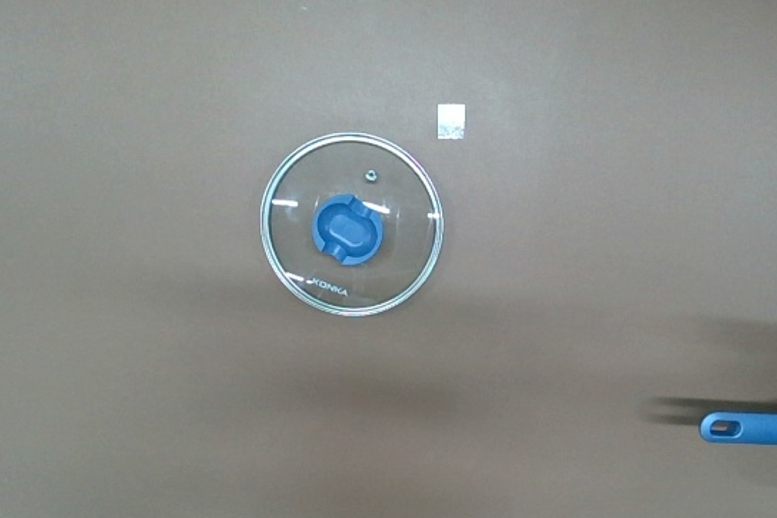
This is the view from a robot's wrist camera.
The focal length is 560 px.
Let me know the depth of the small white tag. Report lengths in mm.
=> 511 mm
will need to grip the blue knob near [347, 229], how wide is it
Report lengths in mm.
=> 61 mm
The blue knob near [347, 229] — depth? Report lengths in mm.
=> 479 mm
